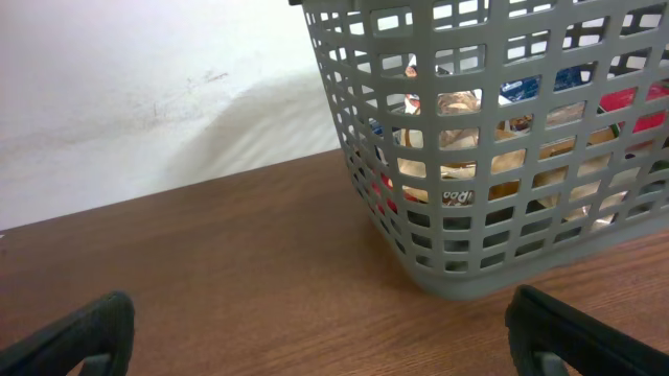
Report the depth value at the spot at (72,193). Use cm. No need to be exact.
57 cm

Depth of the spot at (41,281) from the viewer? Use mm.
433 mm

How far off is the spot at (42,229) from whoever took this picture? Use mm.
555 mm

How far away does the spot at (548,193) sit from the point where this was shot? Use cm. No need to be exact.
24 cm

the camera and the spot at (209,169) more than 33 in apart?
no

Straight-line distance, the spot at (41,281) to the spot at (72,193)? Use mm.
190 mm

